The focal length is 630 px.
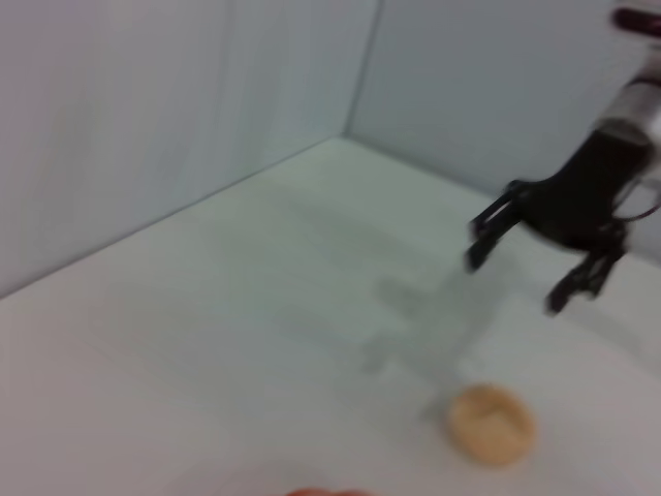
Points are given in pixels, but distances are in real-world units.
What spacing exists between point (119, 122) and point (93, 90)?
0.04 m

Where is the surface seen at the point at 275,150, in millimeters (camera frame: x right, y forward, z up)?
(-63, 824, 132)

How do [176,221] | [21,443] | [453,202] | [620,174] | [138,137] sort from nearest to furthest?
[21,443] → [620,174] → [138,137] → [176,221] → [453,202]

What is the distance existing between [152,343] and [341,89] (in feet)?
1.81

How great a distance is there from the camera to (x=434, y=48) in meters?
0.90

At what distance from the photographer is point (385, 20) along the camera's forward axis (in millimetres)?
922

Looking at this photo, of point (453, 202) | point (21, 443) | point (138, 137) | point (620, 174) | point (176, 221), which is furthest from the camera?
point (453, 202)

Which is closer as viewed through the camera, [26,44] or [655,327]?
[26,44]

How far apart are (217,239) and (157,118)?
0.461ft

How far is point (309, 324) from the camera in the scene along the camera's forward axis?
56.8 cm

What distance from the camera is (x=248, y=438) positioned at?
0.44 m

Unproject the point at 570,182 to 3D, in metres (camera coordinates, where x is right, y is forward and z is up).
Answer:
(0.183, 0.471, 0.051)

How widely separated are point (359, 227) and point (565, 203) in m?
0.32

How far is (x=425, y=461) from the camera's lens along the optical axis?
46.4cm

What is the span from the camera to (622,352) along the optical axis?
0.66 meters

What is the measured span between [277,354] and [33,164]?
23.7cm

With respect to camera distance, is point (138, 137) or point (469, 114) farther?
point (469, 114)

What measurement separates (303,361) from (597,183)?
266mm

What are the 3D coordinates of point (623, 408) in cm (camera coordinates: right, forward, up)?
(27.4, 58.2, -14.5)

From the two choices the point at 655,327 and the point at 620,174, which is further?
the point at 655,327

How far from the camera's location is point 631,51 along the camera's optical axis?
0.79m

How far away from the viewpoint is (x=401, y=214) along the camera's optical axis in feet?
2.69

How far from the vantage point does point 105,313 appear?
0.51m
